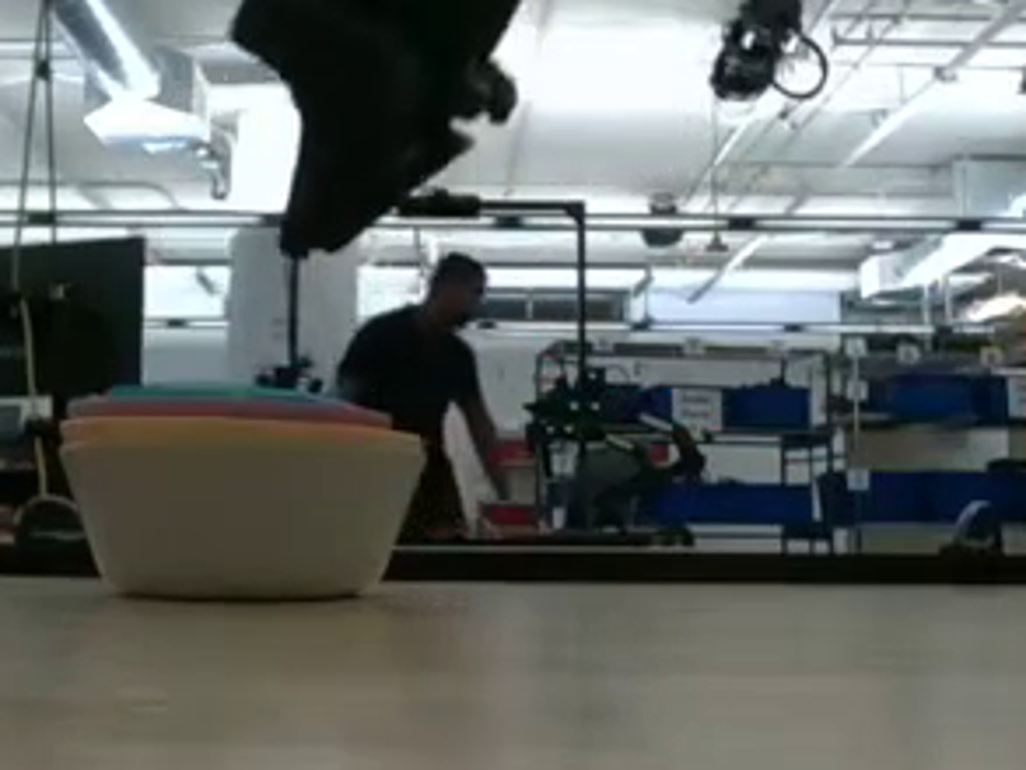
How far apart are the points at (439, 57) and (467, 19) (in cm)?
1.8
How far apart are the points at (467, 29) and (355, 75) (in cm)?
8.0
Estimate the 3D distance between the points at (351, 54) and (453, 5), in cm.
7.4
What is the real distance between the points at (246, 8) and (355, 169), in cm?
8.1
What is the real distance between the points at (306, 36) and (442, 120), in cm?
13.3
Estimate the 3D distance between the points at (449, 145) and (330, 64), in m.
0.119
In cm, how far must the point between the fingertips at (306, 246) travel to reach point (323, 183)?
4.6
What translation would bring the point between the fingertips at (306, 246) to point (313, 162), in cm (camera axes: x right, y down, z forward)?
0.8, -2.7, -4.0
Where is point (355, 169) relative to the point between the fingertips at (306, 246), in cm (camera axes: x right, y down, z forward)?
2.5, -2.3, -4.9
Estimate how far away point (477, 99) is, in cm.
54.1
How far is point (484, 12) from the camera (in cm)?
43.0
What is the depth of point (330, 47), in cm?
36.9
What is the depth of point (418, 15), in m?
0.425
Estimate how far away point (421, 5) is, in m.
0.423
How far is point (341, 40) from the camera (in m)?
0.368
